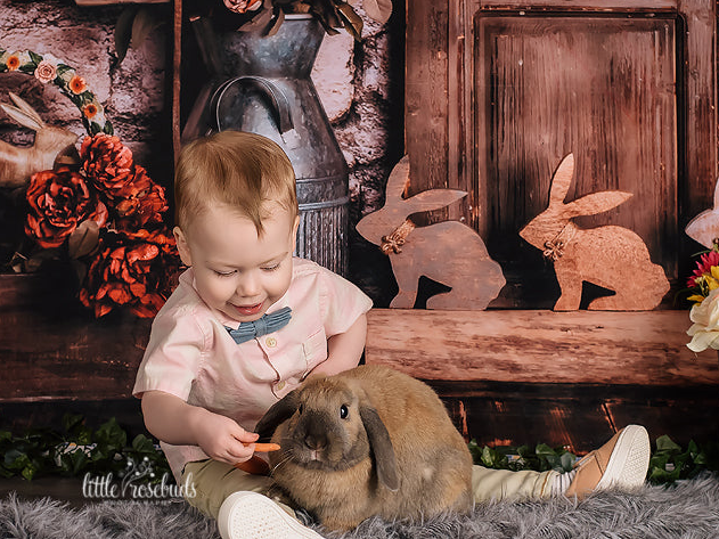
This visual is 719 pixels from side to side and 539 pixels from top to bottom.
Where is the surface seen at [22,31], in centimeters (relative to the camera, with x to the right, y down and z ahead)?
(-92, -65, 258)

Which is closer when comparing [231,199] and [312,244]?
[231,199]

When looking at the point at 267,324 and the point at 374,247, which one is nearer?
the point at 267,324

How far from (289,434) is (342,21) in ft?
4.21

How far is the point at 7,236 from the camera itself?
2576mm

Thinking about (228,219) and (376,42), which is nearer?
(228,219)

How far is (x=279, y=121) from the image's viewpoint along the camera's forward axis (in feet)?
8.14

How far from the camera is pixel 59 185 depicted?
2.56m

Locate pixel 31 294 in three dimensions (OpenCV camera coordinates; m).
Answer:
(-0.89, 0.07, 2.56)

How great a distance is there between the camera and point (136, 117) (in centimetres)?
256

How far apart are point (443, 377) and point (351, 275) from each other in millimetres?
366

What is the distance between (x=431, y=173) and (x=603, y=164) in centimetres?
45

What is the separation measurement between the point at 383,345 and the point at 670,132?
94 centimetres

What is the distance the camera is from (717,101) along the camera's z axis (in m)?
2.47

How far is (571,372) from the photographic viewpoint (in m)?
2.49

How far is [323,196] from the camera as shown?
2503mm

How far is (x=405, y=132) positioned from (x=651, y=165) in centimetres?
65

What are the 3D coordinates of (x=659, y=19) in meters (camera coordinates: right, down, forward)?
(0.79, -0.66, 2.48)

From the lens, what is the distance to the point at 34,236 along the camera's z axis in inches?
101

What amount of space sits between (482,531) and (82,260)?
54.8 inches

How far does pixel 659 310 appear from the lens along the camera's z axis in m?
2.48
